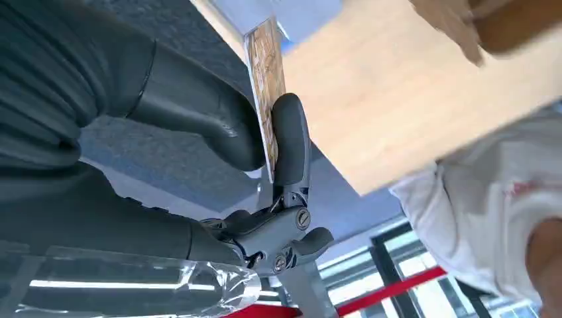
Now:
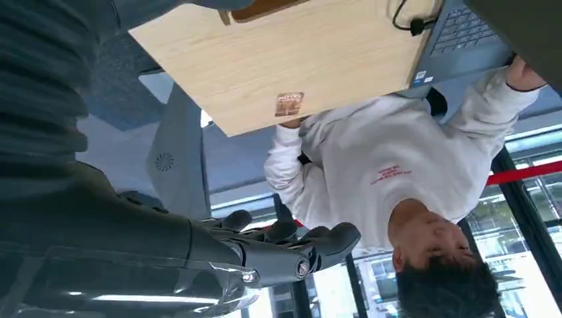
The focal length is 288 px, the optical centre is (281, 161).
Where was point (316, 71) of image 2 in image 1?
[463, 103]
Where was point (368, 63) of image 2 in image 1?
[524, 78]
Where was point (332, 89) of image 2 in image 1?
[477, 118]
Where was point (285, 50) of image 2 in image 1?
[436, 89]
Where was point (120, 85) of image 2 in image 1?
[216, 170]
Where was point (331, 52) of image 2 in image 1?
[484, 78]
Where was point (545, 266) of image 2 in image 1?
out of view
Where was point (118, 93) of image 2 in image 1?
[214, 178]
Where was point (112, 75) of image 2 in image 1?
[209, 163]
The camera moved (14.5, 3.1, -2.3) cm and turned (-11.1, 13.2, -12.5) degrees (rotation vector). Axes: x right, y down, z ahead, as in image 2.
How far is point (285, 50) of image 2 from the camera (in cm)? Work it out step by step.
Same point in image 1: (436, 89)
Lens distortion: small
With the camera's turn undone = (436, 89) rotated by (11.1, -13.2, 12.5) degrees = (382, 64)
Parallax in x = 382 - 285 = 97 px
Pixels from centre = 382 - 281 = 101 px
Depth = (focal length * move right - pixels from centre * move ahead) / parallax = (288 * 14.5 - 101 * (-2.3)) / 97 = (4176 - (-232.3)) / 97 = 4408.3 / 97 = 45.4 cm
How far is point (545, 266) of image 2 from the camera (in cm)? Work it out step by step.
Same point in image 1: out of view, so can't triangulate
Estimated depth ≈ 310.4 cm
